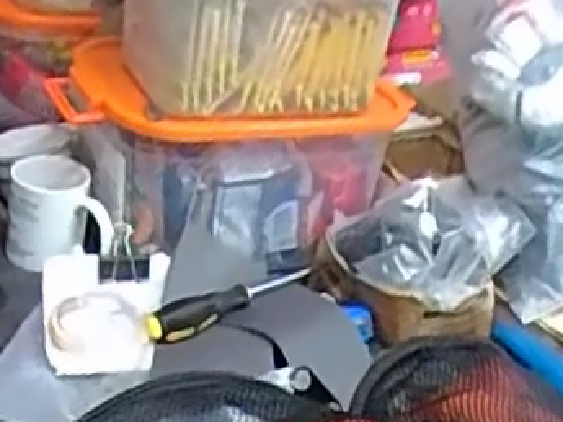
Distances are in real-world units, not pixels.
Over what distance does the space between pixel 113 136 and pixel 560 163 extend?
17.99 inches

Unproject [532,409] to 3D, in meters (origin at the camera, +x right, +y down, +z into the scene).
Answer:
(0.098, 0.078, 0.412)

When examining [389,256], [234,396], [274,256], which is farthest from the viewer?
[274,256]

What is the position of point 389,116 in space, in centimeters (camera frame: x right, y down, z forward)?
(11.0, -9.7, 106.5)

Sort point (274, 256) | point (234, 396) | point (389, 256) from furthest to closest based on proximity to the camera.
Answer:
point (274, 256) > point (389, 256) > point (234, 396)

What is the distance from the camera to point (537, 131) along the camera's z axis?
42.41 inches

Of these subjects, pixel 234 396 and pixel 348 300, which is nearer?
pixel 234 396

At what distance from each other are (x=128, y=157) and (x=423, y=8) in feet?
1.687

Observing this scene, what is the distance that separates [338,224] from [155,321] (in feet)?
0.794

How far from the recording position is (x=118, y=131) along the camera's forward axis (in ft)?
3.303

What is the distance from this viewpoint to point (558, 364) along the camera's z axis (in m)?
1.028

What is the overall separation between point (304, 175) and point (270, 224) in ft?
0.222

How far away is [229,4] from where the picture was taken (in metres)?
0.893

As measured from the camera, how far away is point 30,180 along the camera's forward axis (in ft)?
3.461

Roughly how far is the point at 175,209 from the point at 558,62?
0.430 meters

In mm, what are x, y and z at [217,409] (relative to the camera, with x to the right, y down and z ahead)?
(-26, 81, 420)

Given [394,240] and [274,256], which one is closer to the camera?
[394,240]

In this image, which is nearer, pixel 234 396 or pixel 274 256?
pixel 234 396

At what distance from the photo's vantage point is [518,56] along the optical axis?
1.099 m

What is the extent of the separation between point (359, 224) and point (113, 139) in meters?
0.259

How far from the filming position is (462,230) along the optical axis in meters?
0.985

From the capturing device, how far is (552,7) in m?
1.087

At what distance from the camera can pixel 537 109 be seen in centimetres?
108.4
